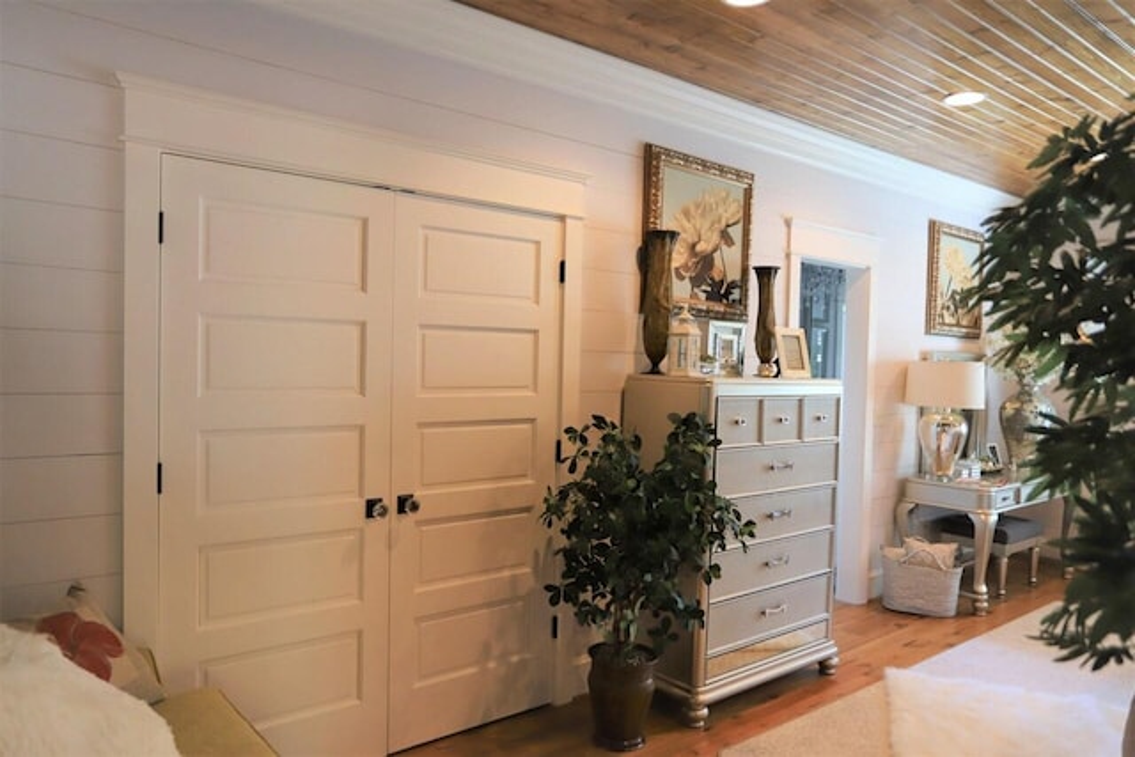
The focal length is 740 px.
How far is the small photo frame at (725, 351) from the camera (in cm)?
354.9
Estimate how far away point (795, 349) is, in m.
3.576
